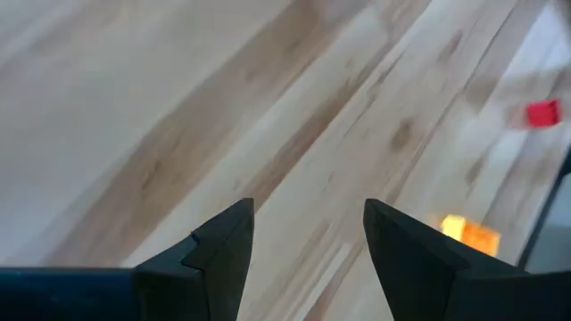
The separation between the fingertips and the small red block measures 40.1 cm.
